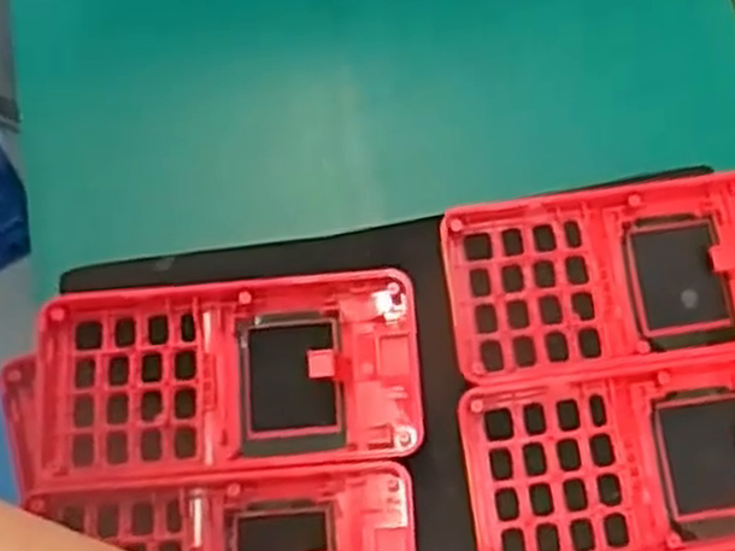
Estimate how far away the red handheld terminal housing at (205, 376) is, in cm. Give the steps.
Edge pixels: (36, 391), (418, 362)
Actual span: about 12.4 cm
Apparent span = sqrt((418 - 36)^2 + (391 - 362)^2) = 383 px
Focal length: about 960 px
Distance from the camera = focal length * actual span / apparent span = 960 * 12.4 / 383 = 31.1 cm
